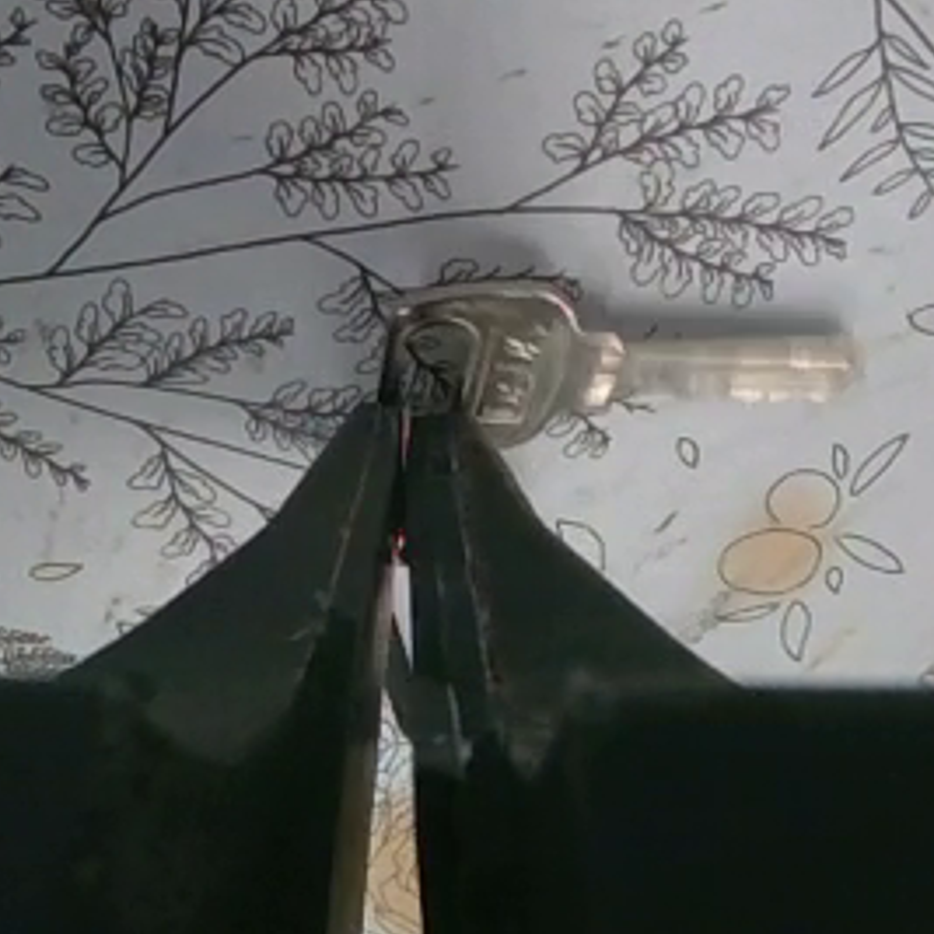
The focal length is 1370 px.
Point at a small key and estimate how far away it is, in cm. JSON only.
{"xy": [501, 344], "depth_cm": 14.5}
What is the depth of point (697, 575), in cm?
16.7
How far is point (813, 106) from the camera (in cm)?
13.7
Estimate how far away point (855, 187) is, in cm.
14.1
